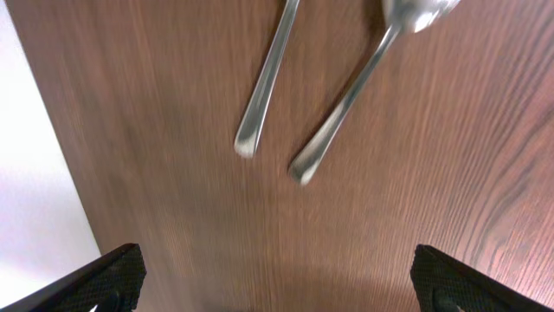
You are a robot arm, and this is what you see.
How far are you from the spoon near (410, 14)? Measure from the fingertips.
=> It's 158 mm.
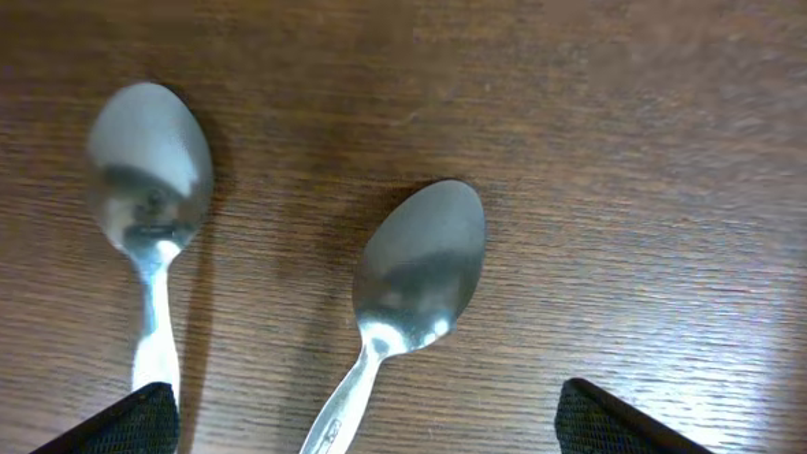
How far are you from the spoon near (416, 279)? Measure from the fingertips.
=> It's 30 mm.
